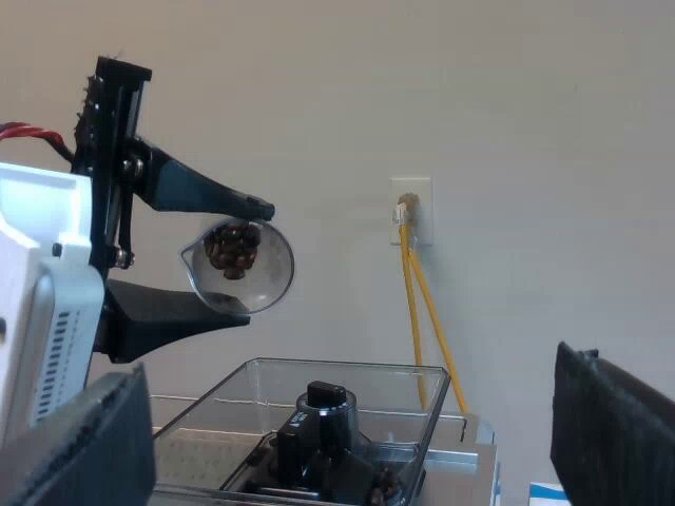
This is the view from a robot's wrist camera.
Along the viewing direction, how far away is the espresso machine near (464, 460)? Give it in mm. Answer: About 430 millimetres.
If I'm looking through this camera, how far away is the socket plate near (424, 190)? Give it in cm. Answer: About 111.9 centimetres.
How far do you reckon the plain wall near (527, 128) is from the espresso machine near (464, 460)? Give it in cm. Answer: About 75.7 centimetres.
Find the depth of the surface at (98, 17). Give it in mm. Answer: About 1193 millimetres.
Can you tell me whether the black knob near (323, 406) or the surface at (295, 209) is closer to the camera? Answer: The black knob near (323, 406).
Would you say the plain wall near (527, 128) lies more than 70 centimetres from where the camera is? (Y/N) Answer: Y.
